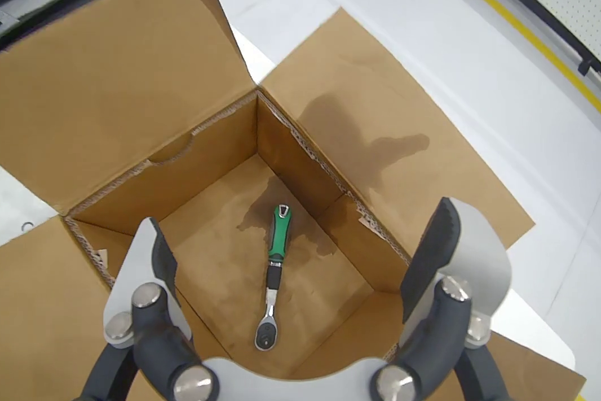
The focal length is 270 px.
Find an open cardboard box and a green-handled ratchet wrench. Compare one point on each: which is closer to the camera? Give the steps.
Open cardboard box: pixel (96, 78), depth ≈ 21.4 cm
Green-handled ratchet wrench: pixel (272, 279), depth ≈ 37.9 cm
Depths: 21.4 < 37.9
Closer to the camera: open cardboard box
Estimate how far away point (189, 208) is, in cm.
40.3
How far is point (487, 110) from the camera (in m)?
1.361
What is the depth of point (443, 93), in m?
1.328
